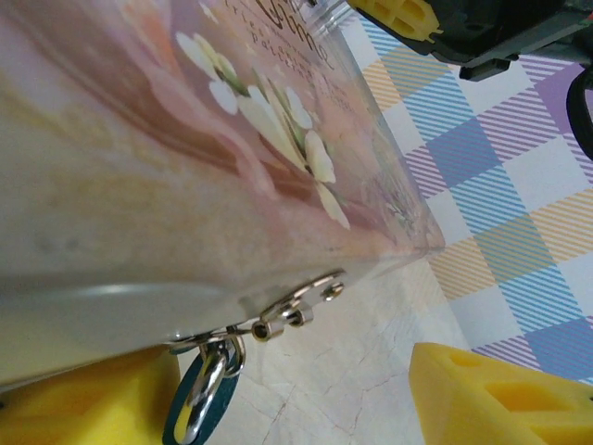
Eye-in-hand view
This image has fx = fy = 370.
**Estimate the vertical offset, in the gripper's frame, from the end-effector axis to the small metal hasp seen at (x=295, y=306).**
up 2.4 cm

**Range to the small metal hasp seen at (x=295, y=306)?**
7.5 cm

